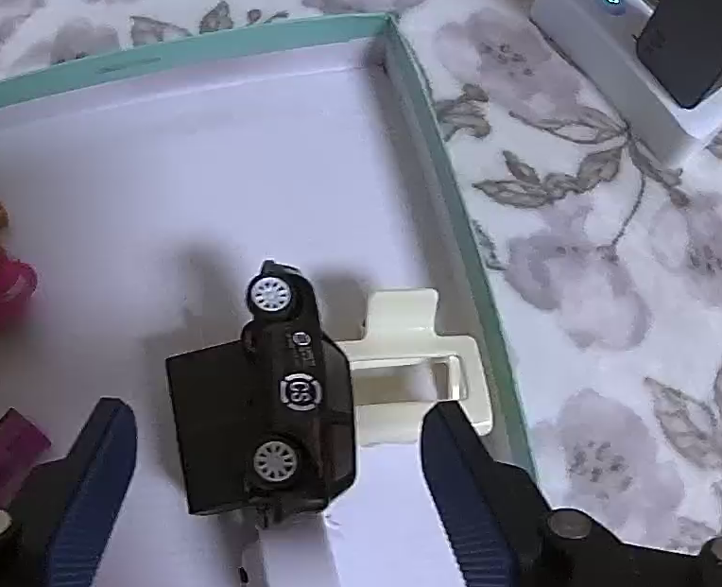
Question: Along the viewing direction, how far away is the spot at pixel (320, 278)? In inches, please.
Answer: The depth is 8.6 in.

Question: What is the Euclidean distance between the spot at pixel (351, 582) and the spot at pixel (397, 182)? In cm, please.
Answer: 15.3 cm

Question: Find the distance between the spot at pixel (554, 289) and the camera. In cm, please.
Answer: 22.7 cm, roughly.

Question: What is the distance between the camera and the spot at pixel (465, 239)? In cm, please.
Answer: 20.3 cm.

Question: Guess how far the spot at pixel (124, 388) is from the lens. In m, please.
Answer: The depth is 0.196 m.

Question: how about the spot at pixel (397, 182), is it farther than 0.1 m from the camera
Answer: Yes.

